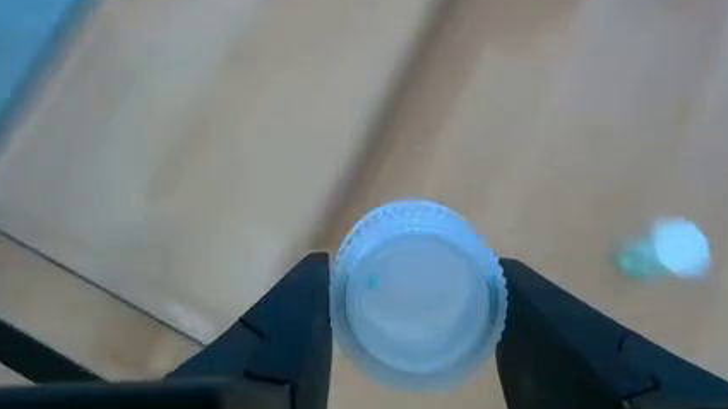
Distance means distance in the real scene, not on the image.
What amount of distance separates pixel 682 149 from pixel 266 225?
0.265 m

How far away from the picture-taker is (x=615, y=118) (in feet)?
1.168

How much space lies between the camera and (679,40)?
364 mm

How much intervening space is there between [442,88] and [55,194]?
248 millimetres

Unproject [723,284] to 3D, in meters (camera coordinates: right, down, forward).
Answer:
(0.217, 0.048, 0.330)

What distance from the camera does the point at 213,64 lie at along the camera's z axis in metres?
0.334

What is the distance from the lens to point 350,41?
33.1cm

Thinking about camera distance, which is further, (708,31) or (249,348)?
(708,31)

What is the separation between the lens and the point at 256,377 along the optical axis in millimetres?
63

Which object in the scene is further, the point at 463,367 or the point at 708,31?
the point at 708,31

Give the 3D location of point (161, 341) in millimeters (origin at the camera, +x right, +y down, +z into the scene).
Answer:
(-126, 85, 349)

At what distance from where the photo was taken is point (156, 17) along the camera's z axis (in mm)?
342

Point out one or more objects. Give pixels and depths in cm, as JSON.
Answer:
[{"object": "white-capped bottle", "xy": [417, 295], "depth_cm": 9.7}]

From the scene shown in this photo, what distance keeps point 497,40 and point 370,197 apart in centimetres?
13.9

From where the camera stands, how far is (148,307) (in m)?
0.307

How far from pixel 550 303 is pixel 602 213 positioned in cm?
28.9

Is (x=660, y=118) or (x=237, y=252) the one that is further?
(x=660, y=118)

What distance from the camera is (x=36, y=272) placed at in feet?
1.195
